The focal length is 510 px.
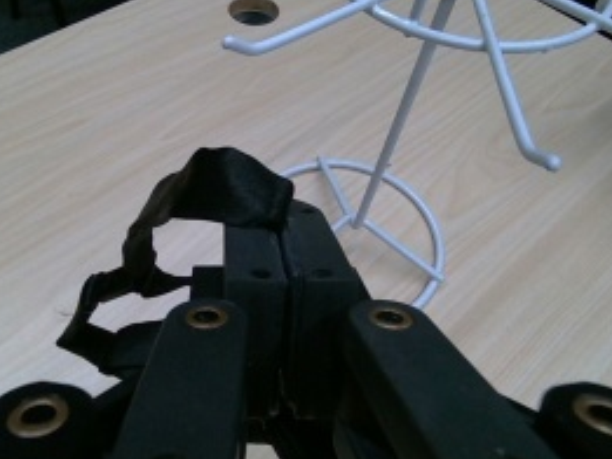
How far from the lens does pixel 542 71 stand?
50.6 cm

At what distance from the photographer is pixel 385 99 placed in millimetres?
453

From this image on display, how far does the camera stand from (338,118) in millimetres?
433

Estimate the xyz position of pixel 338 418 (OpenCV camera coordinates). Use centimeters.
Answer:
(0.5, 3.1, 8.6)

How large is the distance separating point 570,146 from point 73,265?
0.403m

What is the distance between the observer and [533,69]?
1.660ft

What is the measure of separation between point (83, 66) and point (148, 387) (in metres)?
0.436

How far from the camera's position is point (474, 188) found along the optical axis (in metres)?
0.410

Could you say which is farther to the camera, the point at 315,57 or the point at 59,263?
the point at 315,57

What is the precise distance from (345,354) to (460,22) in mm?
523

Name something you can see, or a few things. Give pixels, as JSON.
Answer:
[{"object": "black fabric band", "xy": [223, 183]}]

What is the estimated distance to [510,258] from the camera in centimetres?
37.9

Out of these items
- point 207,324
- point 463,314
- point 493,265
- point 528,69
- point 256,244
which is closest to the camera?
point 207,324

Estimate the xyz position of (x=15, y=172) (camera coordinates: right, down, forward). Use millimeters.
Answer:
(-216, -43, 354)

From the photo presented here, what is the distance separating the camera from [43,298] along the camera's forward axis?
304mm

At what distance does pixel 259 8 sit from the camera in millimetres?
509

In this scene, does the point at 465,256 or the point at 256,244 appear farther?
the point at 465,256

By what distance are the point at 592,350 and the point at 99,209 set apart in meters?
0.339
